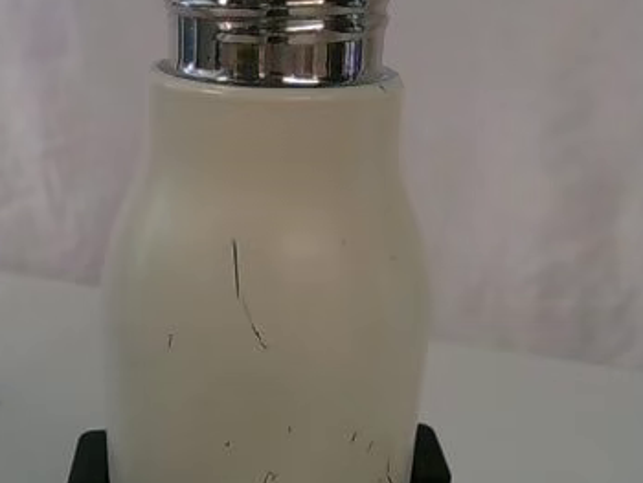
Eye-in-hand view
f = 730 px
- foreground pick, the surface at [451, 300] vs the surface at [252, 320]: the surface at [252, 320]
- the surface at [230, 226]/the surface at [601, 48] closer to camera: the surface at [230, 226]
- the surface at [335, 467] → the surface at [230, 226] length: 0.051 m
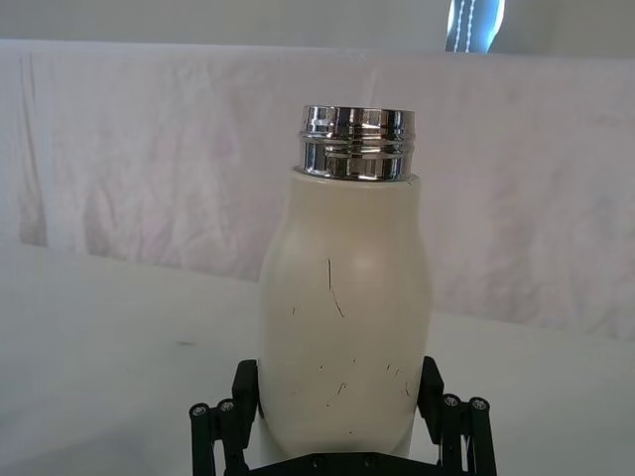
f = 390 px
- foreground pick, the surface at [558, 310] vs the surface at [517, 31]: the surface at [558, 310]
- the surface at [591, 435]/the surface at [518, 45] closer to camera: the surface at [591, 435]
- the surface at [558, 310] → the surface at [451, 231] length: 0.177 m
